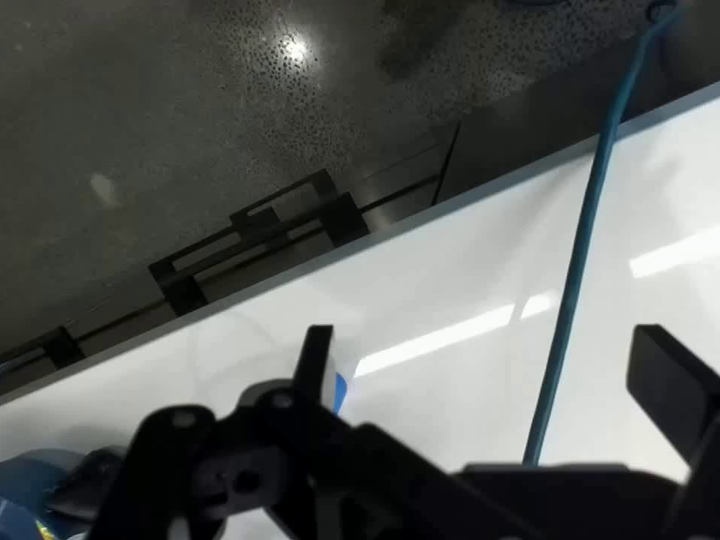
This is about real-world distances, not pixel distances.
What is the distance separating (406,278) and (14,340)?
5.105 ft

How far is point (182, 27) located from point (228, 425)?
121.6 centimetres

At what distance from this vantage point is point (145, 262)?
1377 mm

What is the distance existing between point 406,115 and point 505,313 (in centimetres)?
84.3

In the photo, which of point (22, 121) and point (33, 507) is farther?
point (22, 121)

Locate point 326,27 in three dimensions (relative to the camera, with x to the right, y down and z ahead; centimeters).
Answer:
(-6.6, -48.3, 110.2)

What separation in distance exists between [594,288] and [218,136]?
103.1 cm

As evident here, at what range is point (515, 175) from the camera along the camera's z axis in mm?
346

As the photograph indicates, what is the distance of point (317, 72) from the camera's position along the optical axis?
1136mm

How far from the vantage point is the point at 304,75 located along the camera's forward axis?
114.3 cm

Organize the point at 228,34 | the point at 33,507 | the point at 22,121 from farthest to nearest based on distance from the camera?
the point at 22,121, the point at 228,34, the point at 33,507

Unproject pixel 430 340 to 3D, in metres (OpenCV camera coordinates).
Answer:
(0.050, 0.050, 0.386)

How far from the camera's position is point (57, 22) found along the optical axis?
1205mm

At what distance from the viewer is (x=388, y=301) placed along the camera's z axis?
381mm

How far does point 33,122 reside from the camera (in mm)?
1296

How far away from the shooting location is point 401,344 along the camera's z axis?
391 millimetres

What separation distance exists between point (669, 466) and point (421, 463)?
391 mm

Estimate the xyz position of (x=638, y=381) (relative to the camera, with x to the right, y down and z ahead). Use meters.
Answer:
(0.079, 0.032, 0.152)

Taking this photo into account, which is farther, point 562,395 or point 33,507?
point 33,507

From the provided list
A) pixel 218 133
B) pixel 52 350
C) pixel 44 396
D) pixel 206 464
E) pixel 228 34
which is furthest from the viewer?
pixel 218 133

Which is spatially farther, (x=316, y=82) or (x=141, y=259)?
(x=141, y=259)

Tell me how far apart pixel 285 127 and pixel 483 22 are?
1.483 feet

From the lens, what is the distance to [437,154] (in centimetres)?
115.0
